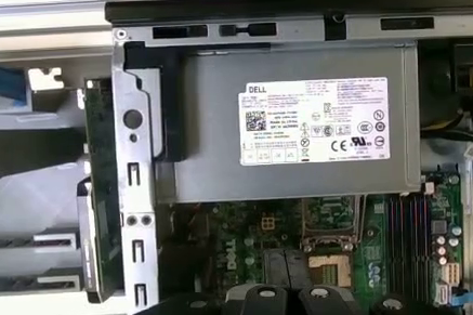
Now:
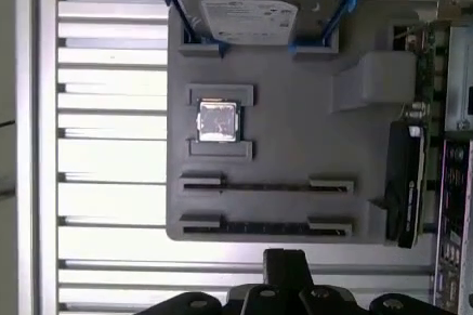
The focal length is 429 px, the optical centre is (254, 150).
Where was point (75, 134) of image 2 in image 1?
out of view
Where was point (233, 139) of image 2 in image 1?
out of view
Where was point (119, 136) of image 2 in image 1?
out of view
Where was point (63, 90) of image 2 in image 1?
out of view
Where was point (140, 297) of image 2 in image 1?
out of view
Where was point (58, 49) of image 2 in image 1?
out of view
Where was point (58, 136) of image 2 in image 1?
out of view
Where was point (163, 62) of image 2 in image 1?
out of view
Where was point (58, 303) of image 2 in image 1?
out of view
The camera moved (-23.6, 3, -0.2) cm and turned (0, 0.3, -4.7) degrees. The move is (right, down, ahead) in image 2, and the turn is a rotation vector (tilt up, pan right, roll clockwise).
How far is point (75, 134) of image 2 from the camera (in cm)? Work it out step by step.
Same point in image 1: out of view, so can't triangulate
Depth ~ 37.4 cm
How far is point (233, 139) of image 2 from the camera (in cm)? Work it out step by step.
Same point in image 1: out of view, so can't triangulate
Depth ~ 35.7 cm
